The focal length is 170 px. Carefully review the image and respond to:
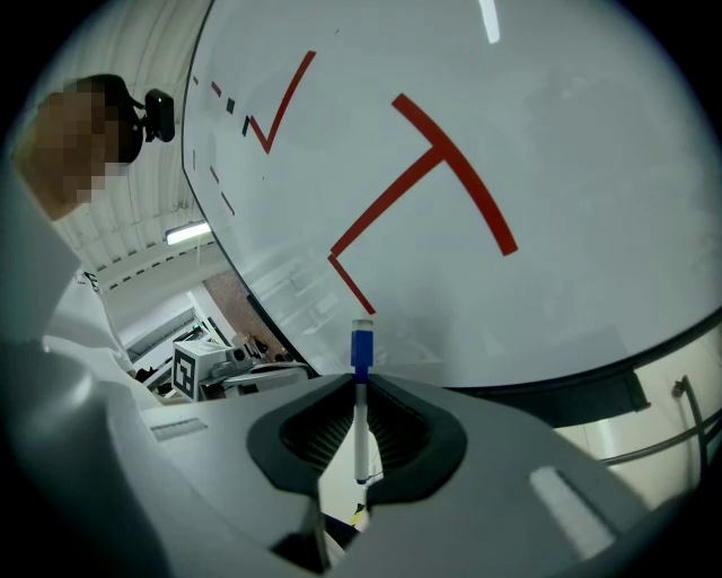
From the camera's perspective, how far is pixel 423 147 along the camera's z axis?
0.085 m

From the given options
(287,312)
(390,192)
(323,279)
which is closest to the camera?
(390,192)

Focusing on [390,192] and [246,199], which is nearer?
[390,192]

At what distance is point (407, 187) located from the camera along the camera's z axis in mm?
104

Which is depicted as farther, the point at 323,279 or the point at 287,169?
the point at 323,279

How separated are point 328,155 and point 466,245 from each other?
5.06 inches

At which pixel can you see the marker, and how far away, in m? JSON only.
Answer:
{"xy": [361, 347], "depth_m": 0.120}

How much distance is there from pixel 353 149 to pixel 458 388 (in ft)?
0.884

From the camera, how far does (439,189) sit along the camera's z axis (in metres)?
0.094

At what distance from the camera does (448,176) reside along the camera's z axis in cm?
8.7

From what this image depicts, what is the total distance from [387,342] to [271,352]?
5.378m

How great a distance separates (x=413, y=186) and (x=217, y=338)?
7.479 ft

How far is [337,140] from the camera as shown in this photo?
10.8cm

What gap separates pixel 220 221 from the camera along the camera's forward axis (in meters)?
0.329

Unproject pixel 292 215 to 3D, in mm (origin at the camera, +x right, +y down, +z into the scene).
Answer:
(-79, -84, 180)

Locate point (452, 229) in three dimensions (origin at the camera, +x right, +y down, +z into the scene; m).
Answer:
(0.061, -0.039, 0.102)

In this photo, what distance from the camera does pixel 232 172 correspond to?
204 millimetres

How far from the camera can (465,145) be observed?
7.2 cm
